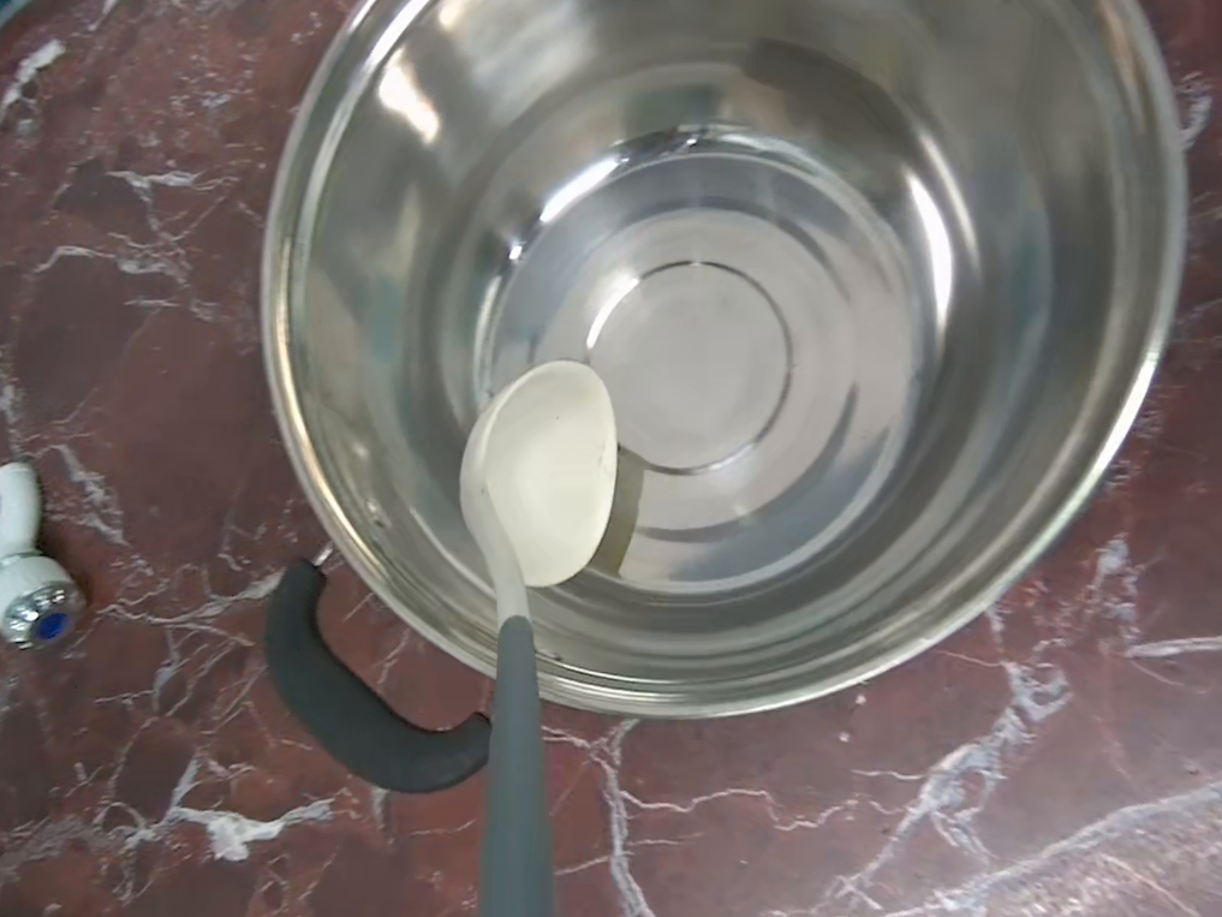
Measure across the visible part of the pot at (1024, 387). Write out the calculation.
True span ≈ 25.8 cm
Edges: (262, 272), (1180, 272)
Span in pixels = 1180 - 262 = 918 px
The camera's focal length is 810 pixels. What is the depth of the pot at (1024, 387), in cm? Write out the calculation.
Distance from the camera = focal length × true span / span in pixels = 810 × 25.8 / 918 = 22.8 cm
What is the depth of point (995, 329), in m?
0.27
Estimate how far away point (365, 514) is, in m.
0.26
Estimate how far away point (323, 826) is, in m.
0.37
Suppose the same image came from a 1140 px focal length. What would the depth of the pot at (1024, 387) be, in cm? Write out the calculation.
Distance from the camera = focal length × true span / span in pixels = 1140 × 25.8 / 918 = 32.0 cm
